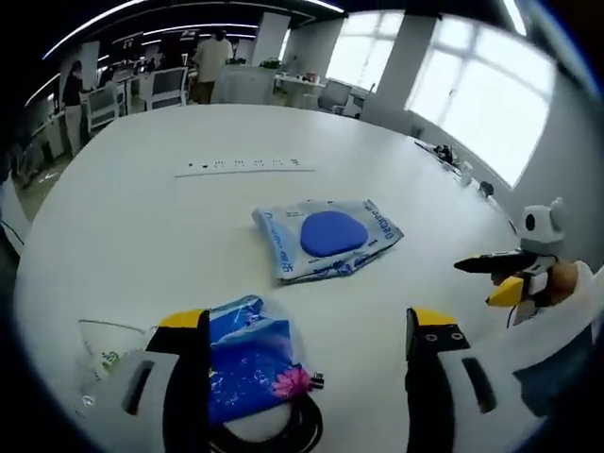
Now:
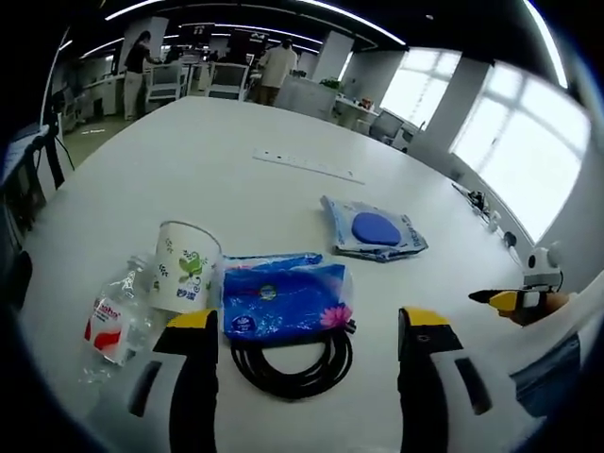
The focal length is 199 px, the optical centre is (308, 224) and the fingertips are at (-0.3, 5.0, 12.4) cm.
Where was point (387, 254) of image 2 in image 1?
[352, 263]
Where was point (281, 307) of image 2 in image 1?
[226, 383]
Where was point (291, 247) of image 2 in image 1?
[227, 291]
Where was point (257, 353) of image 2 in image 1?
[219, 431]
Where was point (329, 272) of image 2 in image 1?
[271, 331]
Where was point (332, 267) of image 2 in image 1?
[273, 325]
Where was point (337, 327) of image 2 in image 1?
[297, 393]
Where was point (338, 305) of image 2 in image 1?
[293, 366]
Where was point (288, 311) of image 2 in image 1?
[236, 387]
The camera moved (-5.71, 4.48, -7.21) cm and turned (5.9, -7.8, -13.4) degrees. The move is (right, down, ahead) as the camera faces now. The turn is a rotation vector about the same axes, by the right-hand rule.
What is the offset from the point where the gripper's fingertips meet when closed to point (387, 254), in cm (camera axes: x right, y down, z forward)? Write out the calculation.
Same point in image 1: (352, 263)
Lens distortion: small
With the camera's turn undone = (352, 263) rotated by (-5.9, 7.8, 13.4) degrees = (369, 300)
Shift in y = 300 − 254 = 46 px
Pixels from centre = 300 − 224 = 76 px
Depth = (focal length × move down − pixels from centre × move ahead) ÷ shift = (199 × 4.48 − 76 × (-7.21)) ÷ 46 = (891.52 − (-547.96)) ÷ 46 = 1439.48 ÷ 46 = 31.3 cm
Right of the camera ≈ 13.2 cm
Down from the camera ≈ 5.1 cm
From the fingertips = (right, down, depth) − fingertips = (13.2, 5.1, 31.3) − (-0.3, 5.0, 12.4) = (13.5, 0.1, 18.9) cm
If I closed now, would that point be between the fingertips? no
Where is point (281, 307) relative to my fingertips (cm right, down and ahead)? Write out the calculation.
Same point in image 1: (226, 383)
Lens distortion: too large to triangulate
Estimated depth ≈ 18.4 cm
Right of the camera ≈ -2.6 cm
Down from the camera ≈ 8.2 cm
From the fingertips = (right, down, depth) − fingertips = (-2.6, 8.2, 18.4) − (-0.3, 5.0, 12.4) = (-2.3, 3.2, 6.0) cm
If I closed now, would that point be between the fingertips? no
